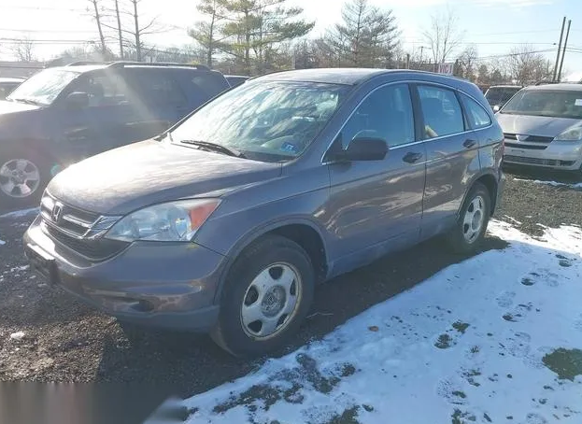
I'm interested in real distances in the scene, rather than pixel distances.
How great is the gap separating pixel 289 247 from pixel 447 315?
1.57 meters

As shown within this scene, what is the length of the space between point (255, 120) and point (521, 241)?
11.8 ft

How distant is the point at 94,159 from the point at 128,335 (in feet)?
4.31

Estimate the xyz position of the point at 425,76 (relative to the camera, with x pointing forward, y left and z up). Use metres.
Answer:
(4.57, -1.23, 1.24)

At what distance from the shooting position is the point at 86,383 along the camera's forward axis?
297 centimetres

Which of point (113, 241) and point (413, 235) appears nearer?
point (113, 241)

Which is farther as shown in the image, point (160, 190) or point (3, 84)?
point (3, 84)

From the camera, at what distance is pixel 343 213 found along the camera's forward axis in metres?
3.56

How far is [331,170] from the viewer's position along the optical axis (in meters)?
3.45

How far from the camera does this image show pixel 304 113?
373cm

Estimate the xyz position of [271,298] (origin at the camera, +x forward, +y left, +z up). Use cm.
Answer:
(329, 13, -57)

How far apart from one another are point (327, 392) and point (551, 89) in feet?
32.9

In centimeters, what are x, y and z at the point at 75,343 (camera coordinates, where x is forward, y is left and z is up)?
(337, 146, -89)

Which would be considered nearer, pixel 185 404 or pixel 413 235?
pixel 185 404

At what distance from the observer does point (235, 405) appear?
110 inches

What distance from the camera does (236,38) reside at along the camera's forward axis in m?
36.2

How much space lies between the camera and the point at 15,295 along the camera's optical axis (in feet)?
13.2

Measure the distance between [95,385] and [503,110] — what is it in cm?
1030

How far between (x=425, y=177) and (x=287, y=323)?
1.82m

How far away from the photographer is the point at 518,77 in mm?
52550

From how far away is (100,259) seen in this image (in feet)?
9.31

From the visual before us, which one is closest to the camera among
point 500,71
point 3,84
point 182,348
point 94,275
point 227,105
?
point 94,275

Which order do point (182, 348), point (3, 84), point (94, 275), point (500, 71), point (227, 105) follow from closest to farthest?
point (94, 275) → point (182, 348) → point (227, 105) → point (3, 84) → point (500, 71)
